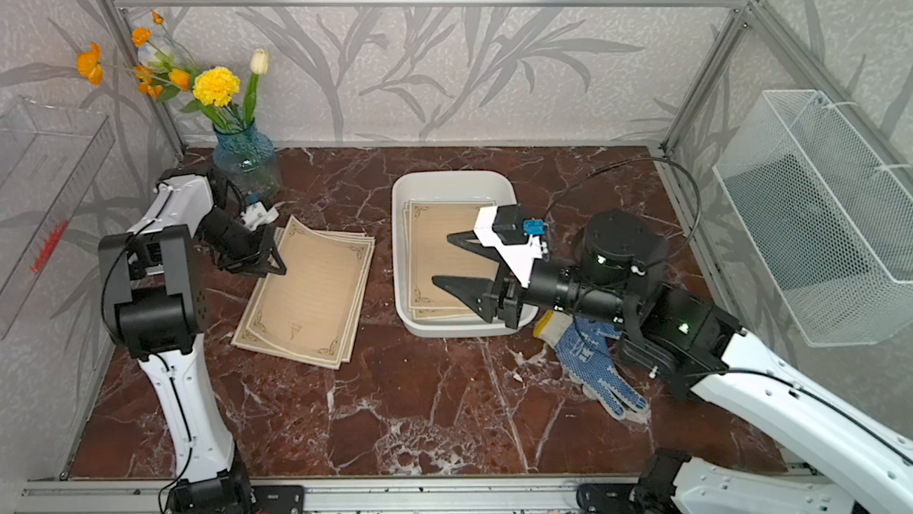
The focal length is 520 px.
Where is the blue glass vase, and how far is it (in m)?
(241, 145), 1.040 m
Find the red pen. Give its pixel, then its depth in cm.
(52, 239), 67.4 cm
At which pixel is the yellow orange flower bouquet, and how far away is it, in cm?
(161, 64), 101.5 cm
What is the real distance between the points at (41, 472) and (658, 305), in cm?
94.4
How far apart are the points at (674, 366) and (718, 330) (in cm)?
5.5
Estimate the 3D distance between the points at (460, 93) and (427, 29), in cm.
17.8
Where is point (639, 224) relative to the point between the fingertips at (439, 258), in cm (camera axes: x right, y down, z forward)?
17.8, -4.8, -12.0
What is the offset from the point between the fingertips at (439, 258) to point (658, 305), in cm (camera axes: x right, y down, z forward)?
21.0, 3.4, -9.0
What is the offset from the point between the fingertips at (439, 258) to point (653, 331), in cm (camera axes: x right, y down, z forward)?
19.1, 5.1, -12.0
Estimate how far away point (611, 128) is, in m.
1.26
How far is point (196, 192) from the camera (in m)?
0.71
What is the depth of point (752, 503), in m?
0.55
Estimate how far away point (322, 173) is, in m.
1.19
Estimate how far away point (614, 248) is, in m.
0.47
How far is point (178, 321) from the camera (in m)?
0.56
